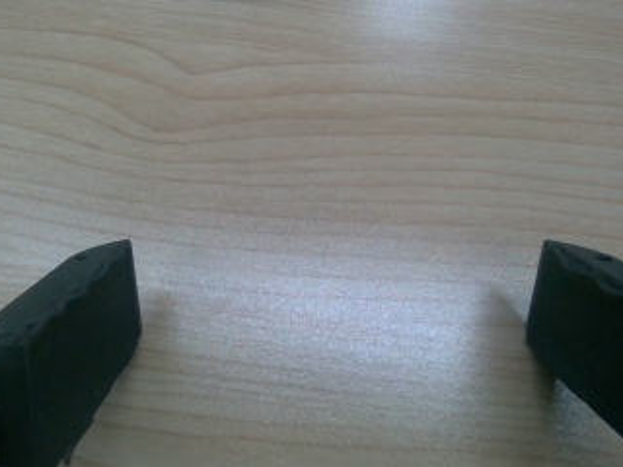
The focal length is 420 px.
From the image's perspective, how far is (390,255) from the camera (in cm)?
11.1

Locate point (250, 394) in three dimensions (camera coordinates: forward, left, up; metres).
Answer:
(0.095, 0.014, -0.036)

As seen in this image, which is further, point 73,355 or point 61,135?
point 61,135

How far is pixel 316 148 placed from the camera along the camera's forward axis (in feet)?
0.41

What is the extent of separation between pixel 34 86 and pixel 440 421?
0.15 metres

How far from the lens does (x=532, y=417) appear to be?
9.6cm

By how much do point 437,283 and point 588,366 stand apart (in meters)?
0.04

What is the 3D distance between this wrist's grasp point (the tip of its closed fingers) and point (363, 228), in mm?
12

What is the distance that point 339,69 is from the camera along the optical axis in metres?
0.14

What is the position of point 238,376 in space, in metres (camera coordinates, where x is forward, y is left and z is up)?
(0.097, 0.017, -0.033)

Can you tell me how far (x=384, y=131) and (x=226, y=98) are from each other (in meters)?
0.05

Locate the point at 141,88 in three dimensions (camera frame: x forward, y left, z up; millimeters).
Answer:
(133, 55, 47)

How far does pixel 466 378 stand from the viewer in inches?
3.89

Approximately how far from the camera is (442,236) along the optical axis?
113 millimetres

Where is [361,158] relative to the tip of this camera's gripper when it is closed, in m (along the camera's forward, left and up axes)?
(0.011, -0.010, 0.028)

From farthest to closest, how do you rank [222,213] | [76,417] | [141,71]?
[141,71], [222,213], [76,417]

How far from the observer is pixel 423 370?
9.9 cm

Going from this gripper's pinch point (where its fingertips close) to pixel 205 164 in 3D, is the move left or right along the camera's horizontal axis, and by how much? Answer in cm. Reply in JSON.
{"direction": "left", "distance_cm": 3.5}

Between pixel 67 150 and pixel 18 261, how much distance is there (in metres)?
0.04

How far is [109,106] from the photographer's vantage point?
13.0 centimetres

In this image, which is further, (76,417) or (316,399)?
(316,399)

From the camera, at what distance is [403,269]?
0.359 feet

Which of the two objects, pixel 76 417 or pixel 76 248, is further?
pixel 76 248

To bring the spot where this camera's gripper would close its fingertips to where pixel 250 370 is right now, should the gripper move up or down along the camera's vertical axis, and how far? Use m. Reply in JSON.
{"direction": "down", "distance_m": 0.025}

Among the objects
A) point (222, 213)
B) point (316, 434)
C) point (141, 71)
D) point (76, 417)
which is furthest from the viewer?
point (141, 71)

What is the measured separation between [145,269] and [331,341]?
0.05 meters

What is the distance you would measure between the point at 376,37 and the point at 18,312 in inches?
5.30
